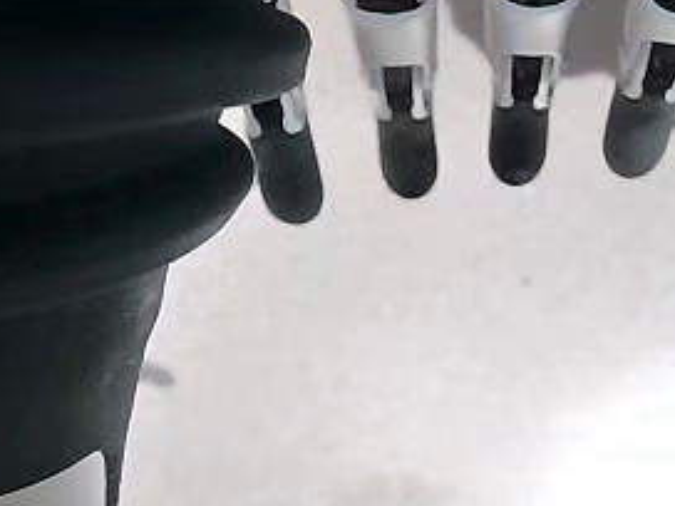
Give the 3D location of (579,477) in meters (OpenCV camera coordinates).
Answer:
(0.180, 0.169, 0.543)

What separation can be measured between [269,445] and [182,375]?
8.5 cm

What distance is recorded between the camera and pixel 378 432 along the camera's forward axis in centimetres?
57.0

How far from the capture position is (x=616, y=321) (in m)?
0.570

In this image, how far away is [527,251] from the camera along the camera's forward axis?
593 mm

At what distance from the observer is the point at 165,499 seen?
1.895 feet

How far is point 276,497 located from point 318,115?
30.5cm

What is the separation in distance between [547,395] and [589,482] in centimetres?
7.1

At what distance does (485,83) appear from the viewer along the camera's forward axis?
25.12 inches

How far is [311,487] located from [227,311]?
0.150 meters

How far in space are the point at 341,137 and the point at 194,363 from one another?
0.213 m

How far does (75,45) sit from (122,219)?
0.042ft

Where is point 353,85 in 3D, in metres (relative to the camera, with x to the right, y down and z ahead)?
(0.015, -0.138, 0.651)

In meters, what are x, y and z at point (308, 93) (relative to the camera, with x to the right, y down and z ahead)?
(-0.021, -0.131, 0.655)

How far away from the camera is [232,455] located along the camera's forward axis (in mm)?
580

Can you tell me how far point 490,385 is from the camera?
569mm

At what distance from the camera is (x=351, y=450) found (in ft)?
1.868

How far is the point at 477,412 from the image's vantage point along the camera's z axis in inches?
22.23
